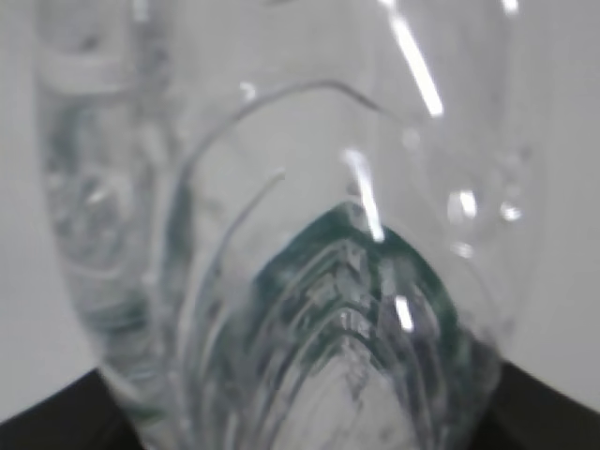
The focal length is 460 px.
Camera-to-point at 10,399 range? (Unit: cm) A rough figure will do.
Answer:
About 30 centimetres.
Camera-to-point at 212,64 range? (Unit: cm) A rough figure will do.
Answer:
About 35 centimetres.
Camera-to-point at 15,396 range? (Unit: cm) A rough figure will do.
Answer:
About 30 centimetres.
